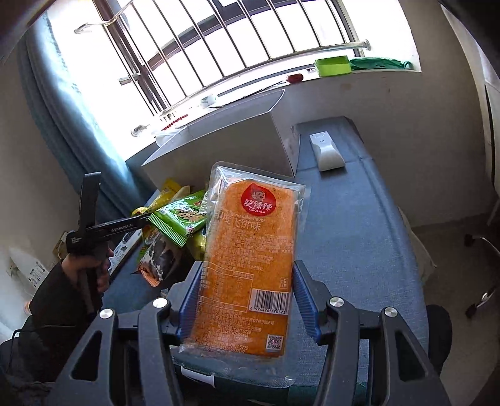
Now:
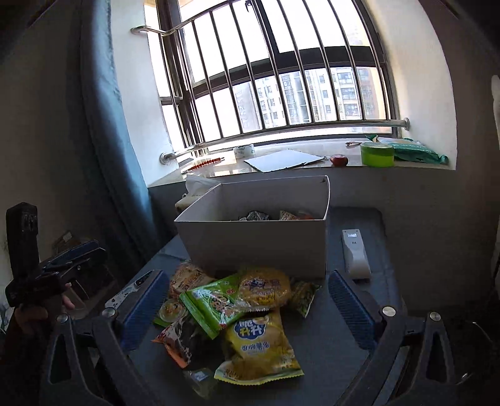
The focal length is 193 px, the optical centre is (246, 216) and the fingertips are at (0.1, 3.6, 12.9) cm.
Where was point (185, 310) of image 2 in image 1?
[156, 230]
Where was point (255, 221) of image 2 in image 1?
[210, 134]
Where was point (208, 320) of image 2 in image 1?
[175, 229]
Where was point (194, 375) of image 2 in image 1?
[169, 293]
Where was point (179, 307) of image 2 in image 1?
[152, 231]
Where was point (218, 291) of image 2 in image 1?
[185, 204]
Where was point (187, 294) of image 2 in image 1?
[155, 213]
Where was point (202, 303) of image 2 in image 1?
[168, 216]
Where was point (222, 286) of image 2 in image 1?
[189, 200]
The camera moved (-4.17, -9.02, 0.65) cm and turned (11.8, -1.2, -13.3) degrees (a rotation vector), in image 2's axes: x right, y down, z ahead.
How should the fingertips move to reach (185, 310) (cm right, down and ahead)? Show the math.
In image 1: (156, 230)
Lens distortion: too large to triangulate
Estimated depth ≈ 25.4 cm
Right of the camera ≈ -9.2 cm
Down from the camera ≈ 14.1 cm
Offset = (right, down, depth) - fingertips = (-9.2, 14.1, 25.4) - (0.1, 3.6, 12.9) = (-9.3, 10.5, 12.5) cm
If I closed now, would that point be between the fingertips? no
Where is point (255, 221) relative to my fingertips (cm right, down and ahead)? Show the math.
In image 1: (210, 134)
Lens distortion: too large to triangulate
Estimated depth ≈ 29.7 cm
Right of the camera = (x - centre x) · depth / focal length = (255 - 246) · 29.7 / 193 = 1.4 cm
Down from the camera = (y - centre y) · depth / focal length = (221 - 216) · 29.7 / 193 = 0.8 cm
Offset = (right, down, depth) - fingertips = (1.4, 0.8, 29.7) - (0.1, 3.6, 12.9) = (1.3, -2.8, 16.8) cm
If I closed now, would that point be between the fingertips? no
